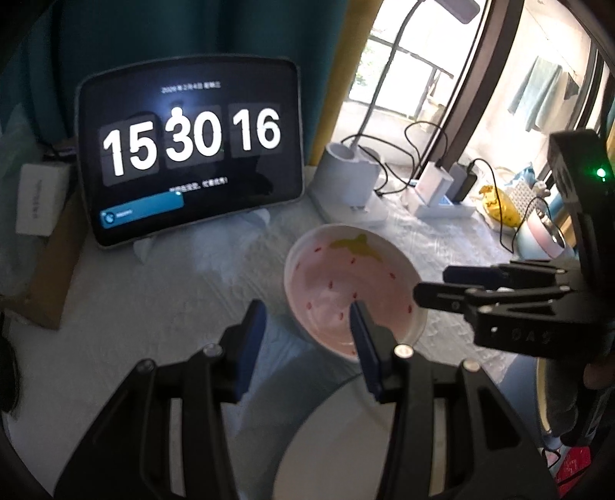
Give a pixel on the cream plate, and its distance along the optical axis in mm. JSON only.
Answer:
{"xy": [346, 442], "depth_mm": 138}

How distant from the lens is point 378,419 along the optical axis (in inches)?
6.04

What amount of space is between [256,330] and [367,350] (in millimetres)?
48

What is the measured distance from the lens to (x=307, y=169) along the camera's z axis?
1.121 feet

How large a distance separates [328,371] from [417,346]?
0.100 metres

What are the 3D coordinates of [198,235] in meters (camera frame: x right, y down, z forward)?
(-0.113, -0.014, 0.230)

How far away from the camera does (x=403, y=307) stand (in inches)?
7.45

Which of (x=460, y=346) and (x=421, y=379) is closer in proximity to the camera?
(x=421, y=379)

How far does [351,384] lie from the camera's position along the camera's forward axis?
141 mm

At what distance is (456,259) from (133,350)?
1.355 ft

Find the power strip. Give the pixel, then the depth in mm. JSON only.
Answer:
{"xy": [438, 200], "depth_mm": 331}

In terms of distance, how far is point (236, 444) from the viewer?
122 millimetres

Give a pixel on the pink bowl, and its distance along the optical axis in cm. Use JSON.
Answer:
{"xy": [346, 277], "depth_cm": 22.8}

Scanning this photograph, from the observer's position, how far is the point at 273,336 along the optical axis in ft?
0.608

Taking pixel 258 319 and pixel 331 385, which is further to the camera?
pixel 331 385

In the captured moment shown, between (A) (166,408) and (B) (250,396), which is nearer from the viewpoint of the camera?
(A) (166,408)

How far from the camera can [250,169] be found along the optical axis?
23.7cm

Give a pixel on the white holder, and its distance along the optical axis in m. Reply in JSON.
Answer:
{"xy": [348, 173], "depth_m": 0.279}

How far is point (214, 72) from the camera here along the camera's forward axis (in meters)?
0.175

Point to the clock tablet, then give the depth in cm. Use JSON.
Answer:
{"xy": [191, 150], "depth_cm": 19.6}

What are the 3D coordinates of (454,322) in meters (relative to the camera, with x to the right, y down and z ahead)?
(0.180, 0.089, 0.234)

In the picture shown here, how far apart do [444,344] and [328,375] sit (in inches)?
5.56
